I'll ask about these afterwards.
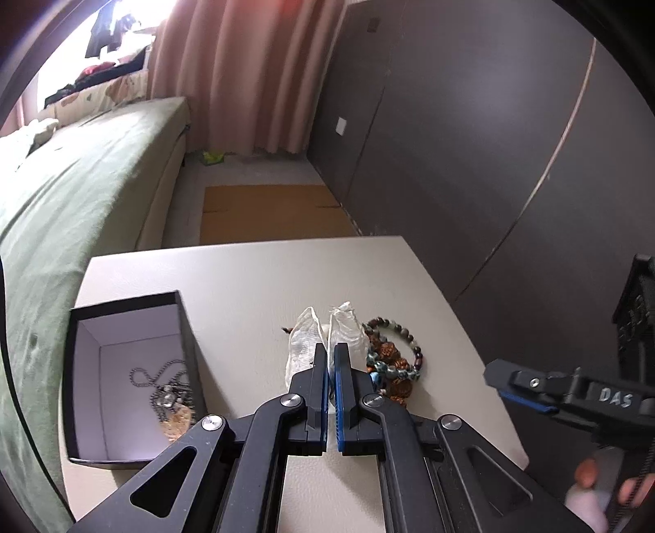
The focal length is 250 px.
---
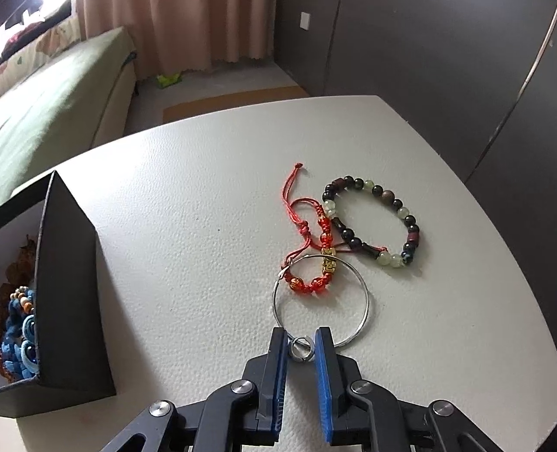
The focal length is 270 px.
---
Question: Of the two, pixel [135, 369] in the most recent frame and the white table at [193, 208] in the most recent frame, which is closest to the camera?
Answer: Pixel [135, 369] in the most recent frame

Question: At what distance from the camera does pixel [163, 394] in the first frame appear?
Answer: 150 millimetres

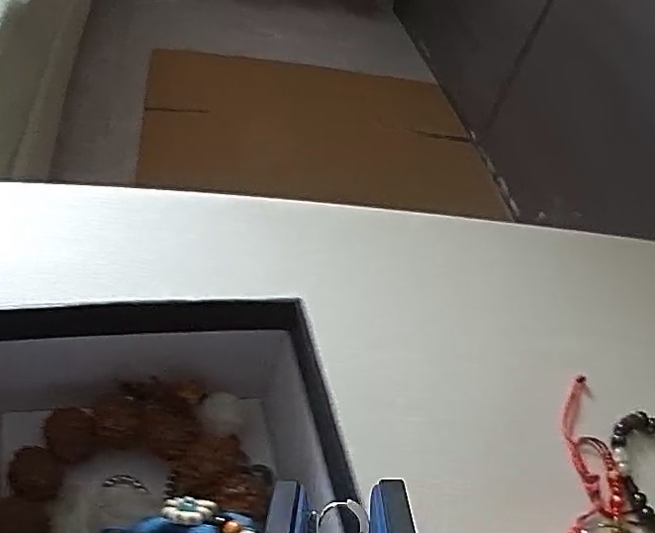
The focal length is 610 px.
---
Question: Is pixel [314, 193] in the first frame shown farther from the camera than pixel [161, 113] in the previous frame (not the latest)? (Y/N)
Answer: Y

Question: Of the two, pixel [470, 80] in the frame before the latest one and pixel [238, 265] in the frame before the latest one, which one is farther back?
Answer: Pixel [470, 80] in the frame before the latest one

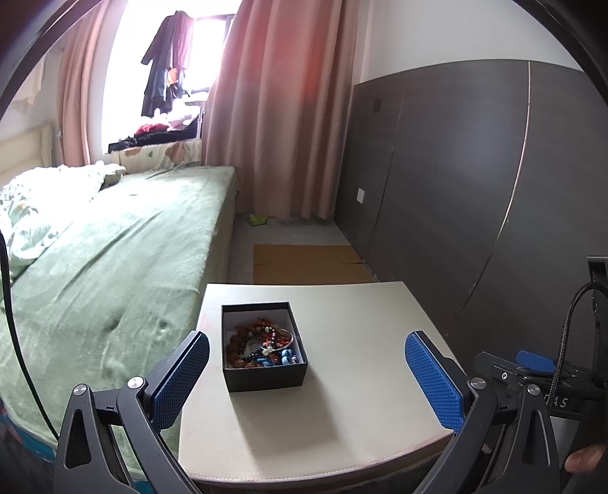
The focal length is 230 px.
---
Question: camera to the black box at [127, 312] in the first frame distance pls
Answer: 142 millimetres

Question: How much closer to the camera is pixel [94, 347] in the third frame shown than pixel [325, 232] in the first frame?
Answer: 875 millimetres

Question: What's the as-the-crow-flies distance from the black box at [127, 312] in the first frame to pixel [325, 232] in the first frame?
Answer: 944 millimetres

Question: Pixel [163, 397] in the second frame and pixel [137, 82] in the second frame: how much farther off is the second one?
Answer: 1125 millimetres

